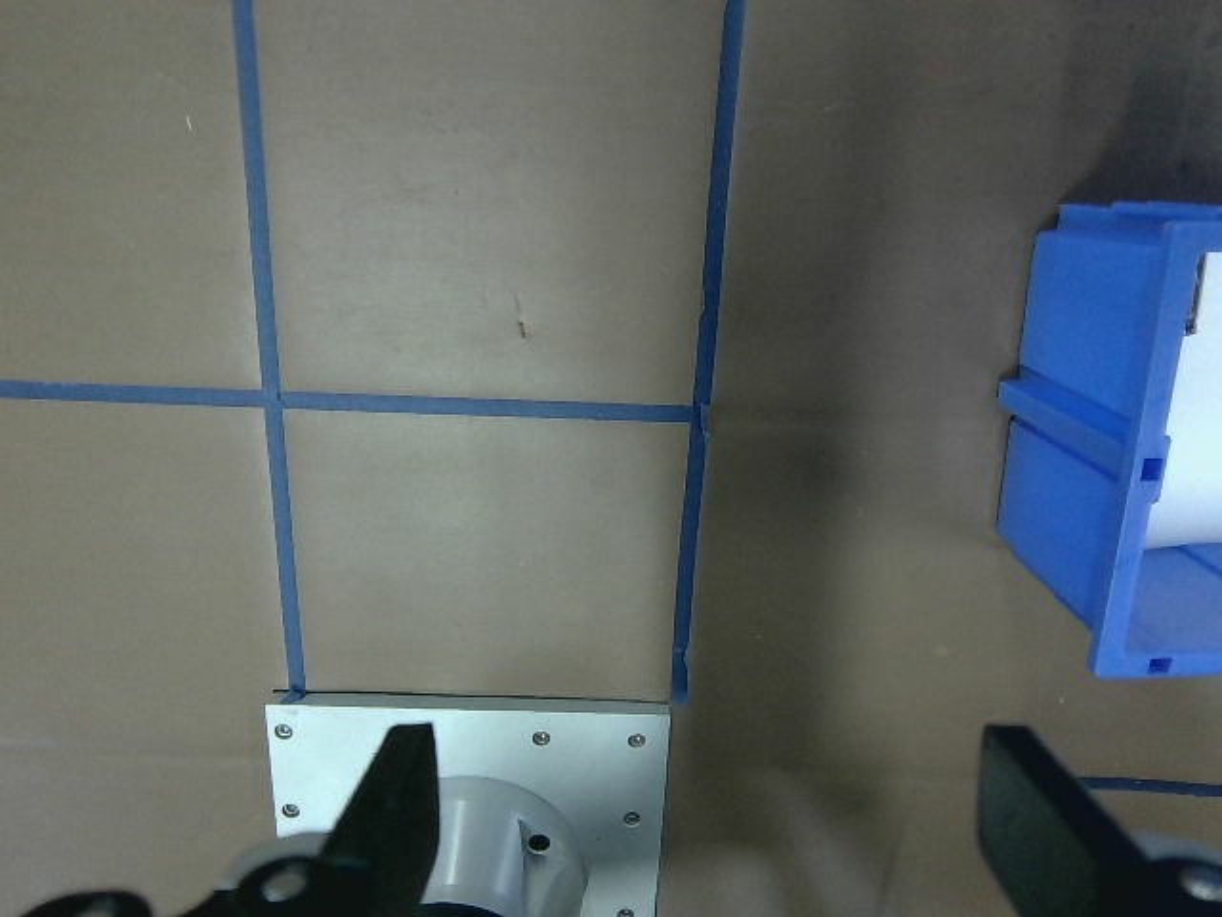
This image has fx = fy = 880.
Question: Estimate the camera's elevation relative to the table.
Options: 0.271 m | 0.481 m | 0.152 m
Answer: 0.481 m

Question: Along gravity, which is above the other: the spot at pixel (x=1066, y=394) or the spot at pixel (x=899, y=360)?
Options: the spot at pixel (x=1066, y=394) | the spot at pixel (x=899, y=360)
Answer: the spot at pixel (x=1066, y=394)

